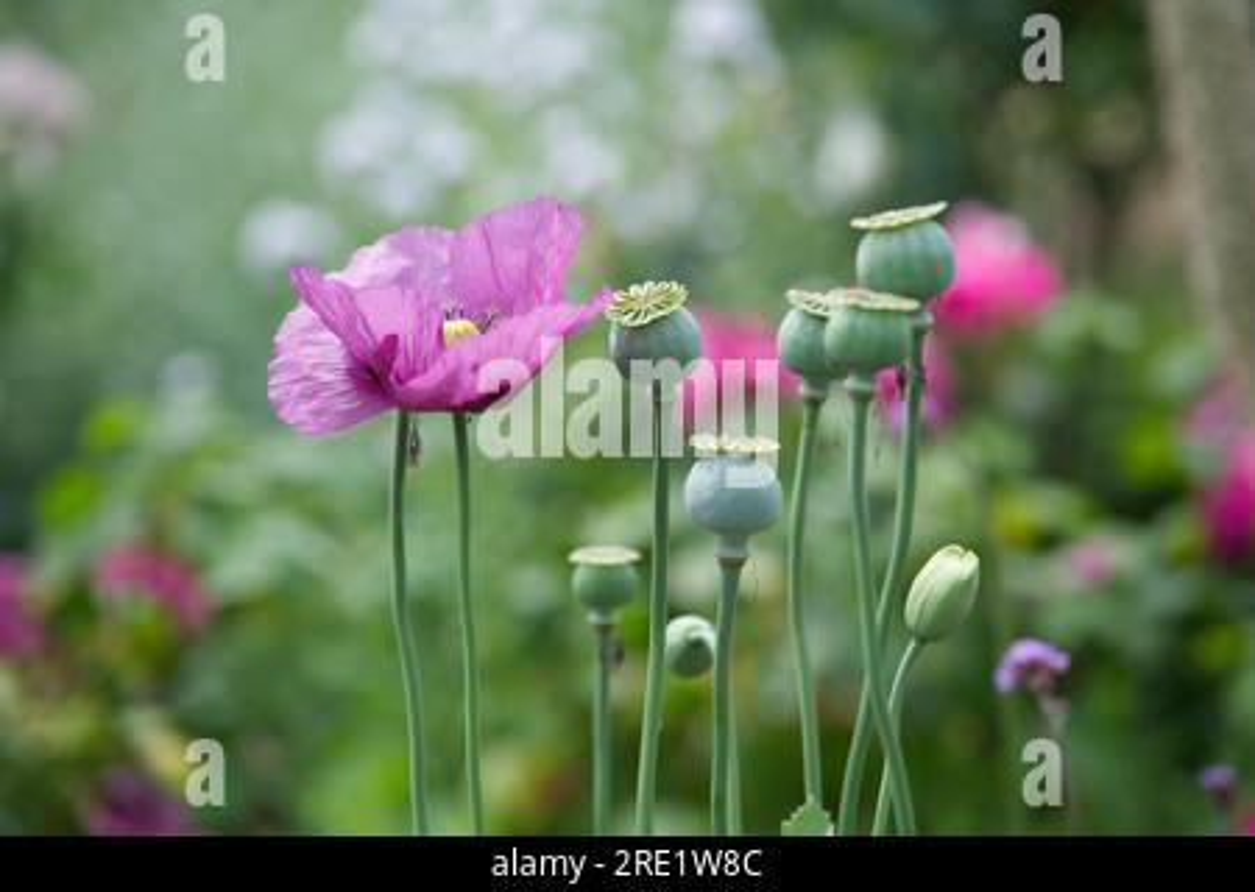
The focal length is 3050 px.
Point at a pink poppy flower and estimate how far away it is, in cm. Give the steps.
Pixel: (430, 319)
Edges: (269, 388), (573, 255)
Span in the image = √((573 - 269)² + (388 - 255)²) = 332 px
True span ≈ 10.0 cm
Distance from the camera = focal length × true span / span in the image = 3050 × 10.0 / 332 = 91.9 cm
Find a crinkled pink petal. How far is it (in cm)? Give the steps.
Pixel: (514, 257)
Edges: (458, 302), (575, 210)
Span in the image = √((575 - 458)² + (302 - 210)²) = 149 px
True span ≈ 4.6 cm
Distance from the camera = focal length × true span / span in the image = 3050 × 4.6 / 149 = 94.2 cm
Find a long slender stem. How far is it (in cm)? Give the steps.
Pixel: (888, 578)
Edges: (849, 834), (927, 327)
Span in the image = √((927 - 849)² + (834 - 327)²) = 513 px
True span ≈ 14.7 cm
Distance from the camera = focal length × true span / span in the image = 3050 × 14.7 / 513 = 87.4 cm
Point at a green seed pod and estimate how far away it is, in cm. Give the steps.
Pixel: (732, 486)
Edges: (723, 439), (743, 544)
Span in the image = √((743 - 723)² + (544 - 439)²) = 107 px
True span ≈ 3.1 cm
Distance from the camera = focal length × true span / span in the image = 3050 × 3.1 / 107 = 88.4 cm
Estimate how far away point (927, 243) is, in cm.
86.3
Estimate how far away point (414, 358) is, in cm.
89.8
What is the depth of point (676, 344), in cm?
87.6
